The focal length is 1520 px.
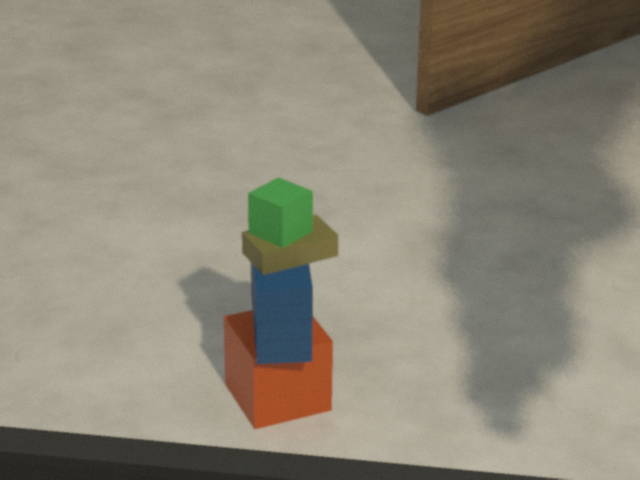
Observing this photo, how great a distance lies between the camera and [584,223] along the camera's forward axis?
1.11m

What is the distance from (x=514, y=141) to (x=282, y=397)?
0.42m

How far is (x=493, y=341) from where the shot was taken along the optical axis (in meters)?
0.97

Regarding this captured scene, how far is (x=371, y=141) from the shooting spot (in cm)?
122.4

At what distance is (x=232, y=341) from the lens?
2.934 ft

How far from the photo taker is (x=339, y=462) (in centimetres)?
50.6

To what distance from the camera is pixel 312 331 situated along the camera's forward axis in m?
0.85

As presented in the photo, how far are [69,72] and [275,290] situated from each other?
0.57 m

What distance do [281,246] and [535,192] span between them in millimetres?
357

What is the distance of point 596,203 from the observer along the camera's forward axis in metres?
1.14

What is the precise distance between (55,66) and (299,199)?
56.9 cm

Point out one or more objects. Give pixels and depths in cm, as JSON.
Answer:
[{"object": "block", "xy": [283, 315], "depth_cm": 84.4}]

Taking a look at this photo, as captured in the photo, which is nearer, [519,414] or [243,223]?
[519,414]

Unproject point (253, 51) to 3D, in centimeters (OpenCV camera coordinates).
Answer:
(-6.0, -17.1, 138.5)

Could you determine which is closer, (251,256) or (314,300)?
(251,256)

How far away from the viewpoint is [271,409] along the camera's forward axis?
88.5 centimetres

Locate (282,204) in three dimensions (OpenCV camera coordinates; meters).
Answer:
(-0.021, -0.020, 0.837)

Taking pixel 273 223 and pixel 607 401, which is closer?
pixel 273 223
